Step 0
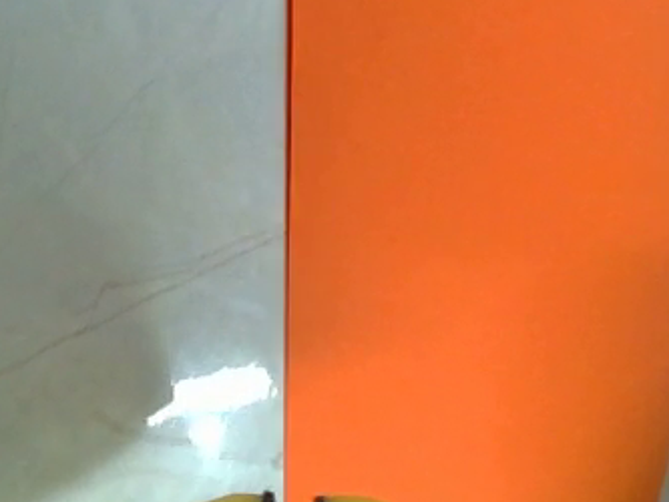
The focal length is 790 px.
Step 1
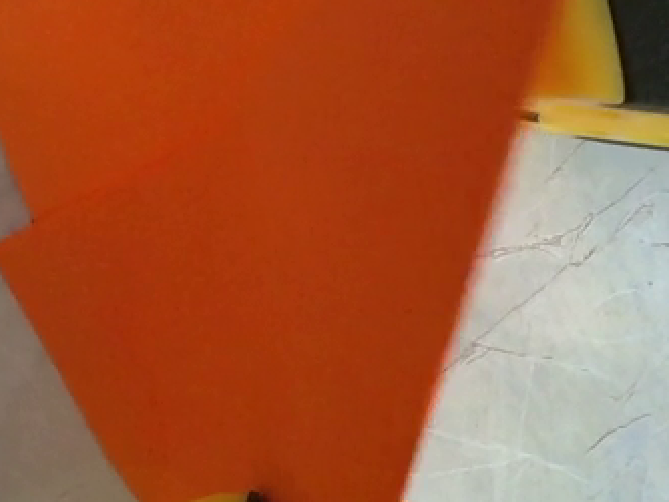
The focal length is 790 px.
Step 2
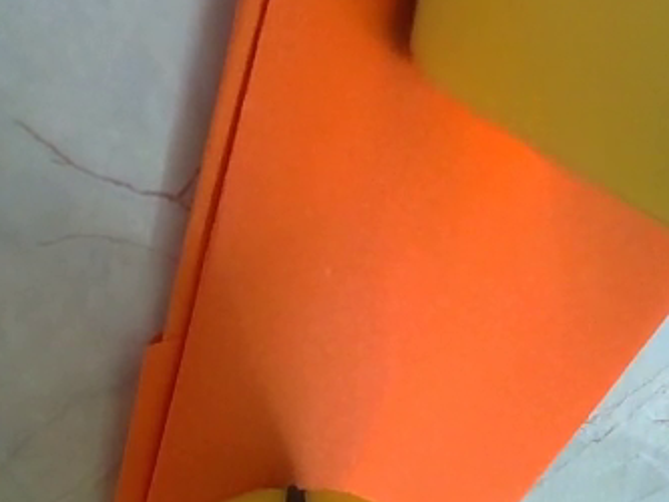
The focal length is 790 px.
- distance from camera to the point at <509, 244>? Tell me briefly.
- About 105 mm from the camera.
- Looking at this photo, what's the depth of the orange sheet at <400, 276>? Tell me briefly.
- Close to 92 mm.
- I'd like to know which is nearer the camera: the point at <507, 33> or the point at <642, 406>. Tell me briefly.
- The point at <507, 33>, by the look of it.
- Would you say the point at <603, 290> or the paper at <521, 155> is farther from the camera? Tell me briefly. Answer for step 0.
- The point at <603, 290> is farther.
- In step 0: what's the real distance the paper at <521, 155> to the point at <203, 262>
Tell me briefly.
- They're about 58 mm apart.
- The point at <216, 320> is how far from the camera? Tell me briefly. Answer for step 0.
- Around 105 mm.
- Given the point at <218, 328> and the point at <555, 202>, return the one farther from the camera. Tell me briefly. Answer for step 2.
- The point at <555, 202> sits farther back.
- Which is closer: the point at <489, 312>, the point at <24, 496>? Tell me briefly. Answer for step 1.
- That's the point at <24, 496>.
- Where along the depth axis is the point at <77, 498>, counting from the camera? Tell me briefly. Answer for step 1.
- Around 102 mm.
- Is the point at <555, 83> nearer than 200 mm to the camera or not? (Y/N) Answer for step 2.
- Y.
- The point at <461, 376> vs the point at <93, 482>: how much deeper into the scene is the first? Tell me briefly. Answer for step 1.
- About 34 mm further away.
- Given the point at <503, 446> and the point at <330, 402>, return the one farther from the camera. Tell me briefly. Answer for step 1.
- The point at <503, 446> sits farther back.
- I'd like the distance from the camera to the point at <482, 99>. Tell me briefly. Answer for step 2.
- Approximately 69 mm.
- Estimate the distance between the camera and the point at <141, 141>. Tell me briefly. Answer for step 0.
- Maybe 92 mm.
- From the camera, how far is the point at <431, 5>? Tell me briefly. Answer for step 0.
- The camera is 111 mm from the point at <431, 5>.
